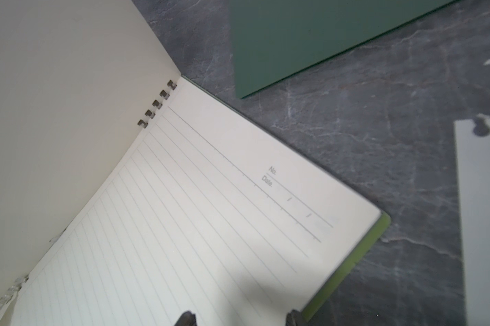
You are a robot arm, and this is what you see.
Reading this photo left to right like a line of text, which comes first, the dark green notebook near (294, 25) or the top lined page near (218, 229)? the top lined page
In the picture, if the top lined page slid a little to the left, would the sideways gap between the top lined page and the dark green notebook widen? yes
